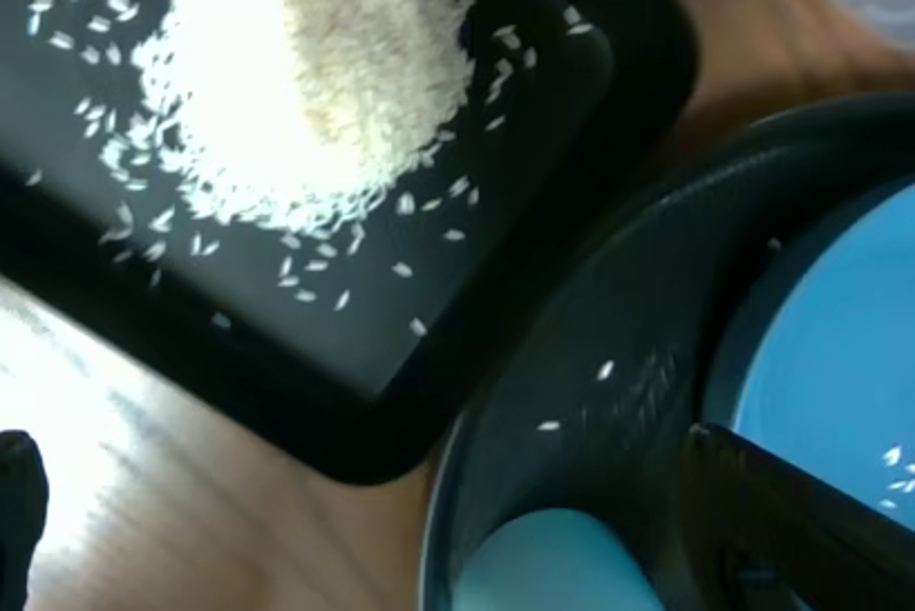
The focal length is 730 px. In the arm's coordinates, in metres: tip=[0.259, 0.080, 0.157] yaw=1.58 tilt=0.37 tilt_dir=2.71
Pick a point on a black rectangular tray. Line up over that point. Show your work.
Black rectangular tray: pixel (347, 388)
Spot straight below the gripper: (283, 249)
Gap right in the picture ≈ 0.023 m
Gap up in the picture ≈ -0.052 m
Picture right, in the arm's axes = (cos(yaw), sin(yaw)) = (cos(1.58), sin(1.58)) = (-0.009, 1.000)
Picture up, in the arm's axes = (-sin(yaw), cos(yaw)) = (-1.000, -0.009)
Move = gap right · picture right + gap up · picture up = 0.023 · (-0.009, 1.000) + (-0.052) · (-1.000, -0.009) = (0.052, 0.023) m
New position = tip + move = (0.259, 0.080) + (0.052, 0.023) = (0.311, 0.103) m
Distance to move = √(0.052² + 0.023²) = 0.057 m
Lined up to begin with (within 0.02 m)? 0.057 ≥ 0.02, so no
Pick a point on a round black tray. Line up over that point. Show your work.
Round black tray: pixel (640, 307)
Spot straight below the gripper: (283, 249)
Gap right in the picture ≈ 0.134 m
Gap up in the picture ≈ -0.025 m
Picture right, in the arm's axes = (cos(yaw), sin(yaw)) = (cos(1.58), sin(1.58)) = (-0.009, 1.000)
Picture up, in the arm's axes = (-sin(yaw), cos(yaw)) = (-1.000, -0.009)
Move = gap right · picture right + gap up · picture up = 0.134 · (-0.009, 1.000) + (-0.025) · (-1.000, -0.009) = (0.024, 0.134) m
New position = tip + move = (0.259, 0.080) + (0.024, 0.134) = (0.283, 0.214) m
Distance to move = √(0.024² + 0.134²) = 0.136 m
Lined up to begin with (within 0.02 m)? 0.136 ≥ 0.02, so no
